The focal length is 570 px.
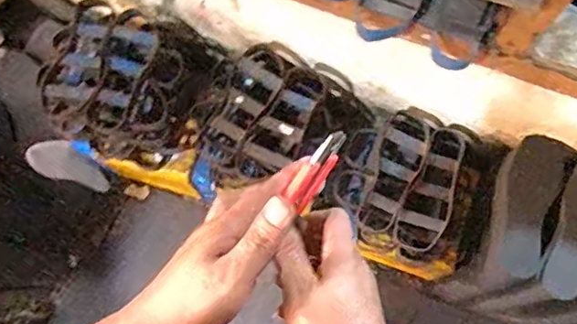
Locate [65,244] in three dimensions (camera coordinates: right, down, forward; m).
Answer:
(-0.511, 0.192, 1.379)

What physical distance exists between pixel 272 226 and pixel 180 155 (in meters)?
0.86

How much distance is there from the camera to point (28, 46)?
124.1 centimetres

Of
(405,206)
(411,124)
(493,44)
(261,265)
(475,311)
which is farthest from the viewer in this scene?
(475,311)

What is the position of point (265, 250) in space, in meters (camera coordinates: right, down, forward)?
(-0.014, 0.056, 0.369)

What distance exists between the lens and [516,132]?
1044mm

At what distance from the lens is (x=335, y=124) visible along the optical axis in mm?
1189

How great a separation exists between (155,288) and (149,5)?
870 millimetres

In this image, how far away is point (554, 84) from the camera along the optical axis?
873mm

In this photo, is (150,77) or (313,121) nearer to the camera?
(150,77)

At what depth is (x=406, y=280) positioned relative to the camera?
1373mm

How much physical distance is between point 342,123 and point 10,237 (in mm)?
765

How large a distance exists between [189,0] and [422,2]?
419 mm

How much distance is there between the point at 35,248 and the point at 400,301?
849mm

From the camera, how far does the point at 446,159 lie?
40.55 inches

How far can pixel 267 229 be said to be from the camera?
1.205 ft

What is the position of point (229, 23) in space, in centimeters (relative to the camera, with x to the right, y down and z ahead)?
(-10.8, -25.8, 108.6)

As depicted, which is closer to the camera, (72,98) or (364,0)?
(364,0)

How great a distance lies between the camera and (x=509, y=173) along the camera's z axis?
104.7 centimetres

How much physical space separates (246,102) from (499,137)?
0.48 meters

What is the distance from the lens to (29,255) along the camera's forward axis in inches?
52.80

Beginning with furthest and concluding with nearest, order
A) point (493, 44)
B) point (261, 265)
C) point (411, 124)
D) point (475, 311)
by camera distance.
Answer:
point (475, 311) > point (411, 124) > point (493, 44) > point (261, 265)

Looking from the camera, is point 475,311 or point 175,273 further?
point 475,311
